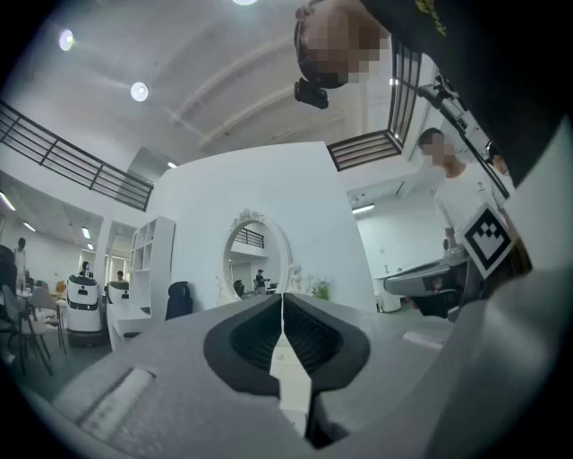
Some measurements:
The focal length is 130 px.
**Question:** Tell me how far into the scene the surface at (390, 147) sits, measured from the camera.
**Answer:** about 2.34 meters

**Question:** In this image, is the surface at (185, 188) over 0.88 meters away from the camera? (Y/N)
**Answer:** Y

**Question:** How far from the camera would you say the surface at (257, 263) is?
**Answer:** about 0.90 meters

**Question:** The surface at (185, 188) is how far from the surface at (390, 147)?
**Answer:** about 4.11 meters

